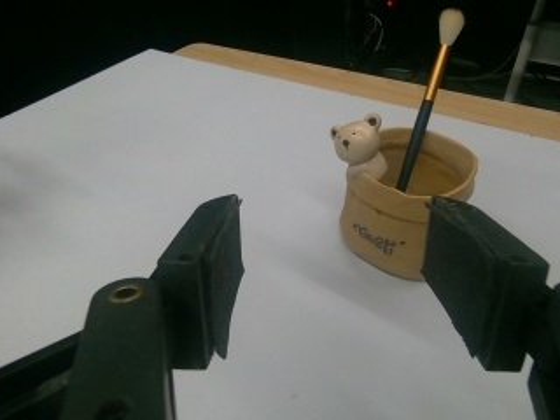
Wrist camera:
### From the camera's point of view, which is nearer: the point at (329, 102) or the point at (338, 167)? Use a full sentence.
Of the point at (338, 167) and the point at (329, 102), the one nearer the lens is the point at (338, 167).

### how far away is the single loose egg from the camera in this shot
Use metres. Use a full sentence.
I'd need a view that shows the single loose egg, and this one doesn't.

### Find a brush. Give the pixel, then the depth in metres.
(427, 93), 0.237 meters

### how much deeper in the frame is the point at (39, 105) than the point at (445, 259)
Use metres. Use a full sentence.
Relative to the point at (445, 259), the point at (39, 105) is further back by 0.446 meters.

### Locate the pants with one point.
I don't see any pants in this image.

